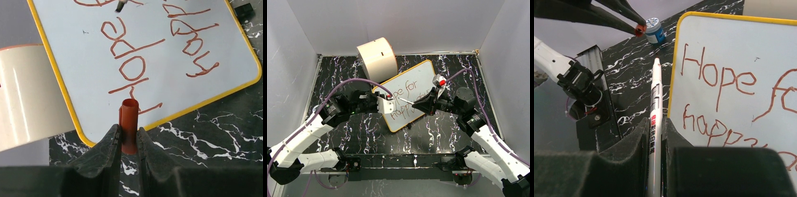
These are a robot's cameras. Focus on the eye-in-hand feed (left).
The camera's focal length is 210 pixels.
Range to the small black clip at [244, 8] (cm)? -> ~30.6cm
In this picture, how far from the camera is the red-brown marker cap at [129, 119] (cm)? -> ~13.0cm
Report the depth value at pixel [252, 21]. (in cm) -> ~32.3cm
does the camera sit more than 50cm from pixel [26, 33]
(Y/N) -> Y
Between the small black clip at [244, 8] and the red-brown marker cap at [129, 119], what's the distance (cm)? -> ~28.6cm
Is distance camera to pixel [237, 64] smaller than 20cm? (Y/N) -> N
